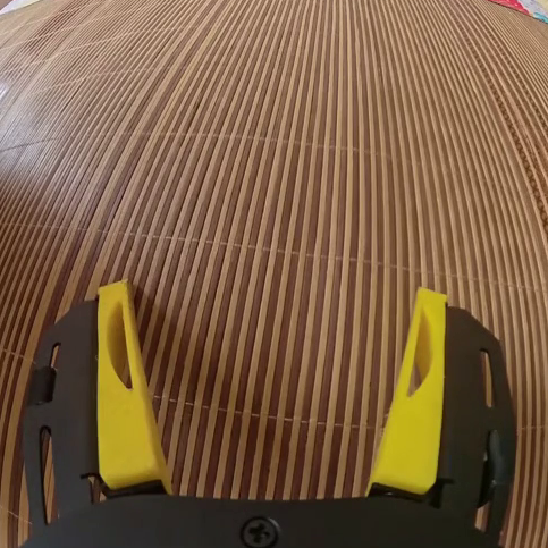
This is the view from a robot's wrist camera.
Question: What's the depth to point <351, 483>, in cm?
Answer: 13.8 centimeters

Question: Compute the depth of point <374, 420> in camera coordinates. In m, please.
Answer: 0.150 meters

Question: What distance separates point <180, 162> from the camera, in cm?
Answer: 22.2 centimeters

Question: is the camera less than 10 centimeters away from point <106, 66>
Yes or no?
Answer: no

